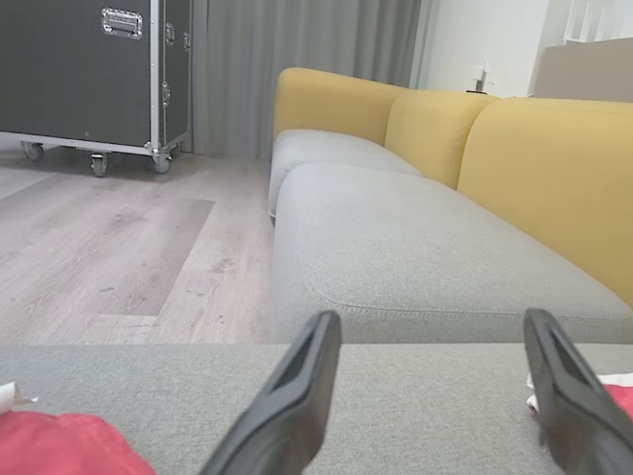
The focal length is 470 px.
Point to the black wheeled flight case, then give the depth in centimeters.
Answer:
(66, 31), 233.7 centimeters

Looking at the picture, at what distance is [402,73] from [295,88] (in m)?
1.19

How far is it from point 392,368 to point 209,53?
135.29 inches

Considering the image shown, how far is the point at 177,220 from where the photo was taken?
2.00 m

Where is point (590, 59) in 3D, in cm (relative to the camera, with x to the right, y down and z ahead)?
(89.0, -59.7, 144.0)

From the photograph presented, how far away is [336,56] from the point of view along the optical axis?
11.487 ft

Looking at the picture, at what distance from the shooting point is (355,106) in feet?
8.94

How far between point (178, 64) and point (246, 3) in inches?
32.04

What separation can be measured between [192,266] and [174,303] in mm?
270

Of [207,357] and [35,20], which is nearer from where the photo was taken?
[207,357]

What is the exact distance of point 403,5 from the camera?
11.276 feet

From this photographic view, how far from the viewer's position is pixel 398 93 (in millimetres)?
2735

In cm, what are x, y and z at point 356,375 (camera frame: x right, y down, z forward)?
(3.0, 10.7, 35.9)

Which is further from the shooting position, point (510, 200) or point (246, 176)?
point (246, 176)

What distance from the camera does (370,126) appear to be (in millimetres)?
2749

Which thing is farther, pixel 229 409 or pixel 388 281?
pixel 388 281

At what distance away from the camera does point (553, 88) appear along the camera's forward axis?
5.383 ft

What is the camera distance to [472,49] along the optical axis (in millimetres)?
2413
